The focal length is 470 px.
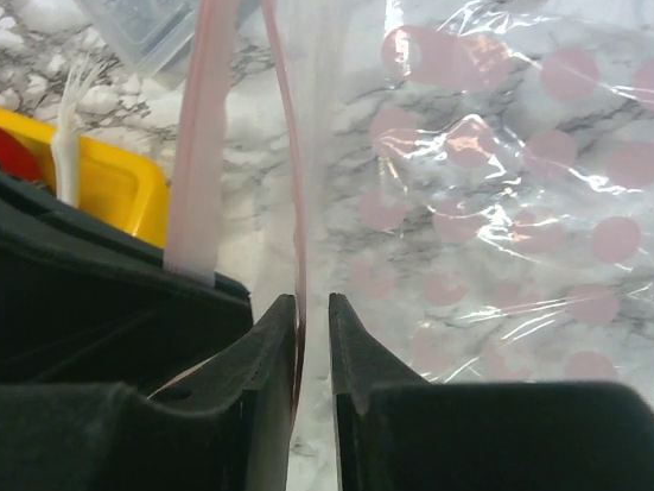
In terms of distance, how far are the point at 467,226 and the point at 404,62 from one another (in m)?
0.12

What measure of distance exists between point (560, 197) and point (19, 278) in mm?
277

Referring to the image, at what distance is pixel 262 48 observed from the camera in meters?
0.33

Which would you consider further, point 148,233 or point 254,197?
point 254,197

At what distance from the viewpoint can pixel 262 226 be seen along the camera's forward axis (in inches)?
12.63

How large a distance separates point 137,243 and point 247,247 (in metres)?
0.19

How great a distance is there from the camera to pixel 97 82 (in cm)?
35.5

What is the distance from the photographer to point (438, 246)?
0.29 m

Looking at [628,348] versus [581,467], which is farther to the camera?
[628,348]

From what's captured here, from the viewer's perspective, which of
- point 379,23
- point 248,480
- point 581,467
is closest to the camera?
point 581,467

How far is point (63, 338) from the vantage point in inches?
4.62

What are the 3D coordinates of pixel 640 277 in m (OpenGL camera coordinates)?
(0.184, -0.019, -0.269)

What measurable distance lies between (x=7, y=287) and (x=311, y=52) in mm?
264

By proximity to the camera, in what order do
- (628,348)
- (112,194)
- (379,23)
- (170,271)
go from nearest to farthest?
(170,271)
(628,348)
(379,23)
(112,194)

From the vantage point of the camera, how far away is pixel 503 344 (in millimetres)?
284

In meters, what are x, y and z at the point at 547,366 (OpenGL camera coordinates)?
(0.133, -0.073, -0.278)

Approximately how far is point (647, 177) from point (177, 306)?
0.28 meters

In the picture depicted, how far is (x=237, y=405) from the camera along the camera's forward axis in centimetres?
6.6

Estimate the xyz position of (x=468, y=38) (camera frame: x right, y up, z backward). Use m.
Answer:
(0.091, 0.133, -0.297)

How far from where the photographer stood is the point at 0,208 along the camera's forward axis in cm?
9.8

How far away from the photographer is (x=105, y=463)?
0.03 m

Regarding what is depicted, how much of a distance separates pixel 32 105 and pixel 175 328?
32.9 cm
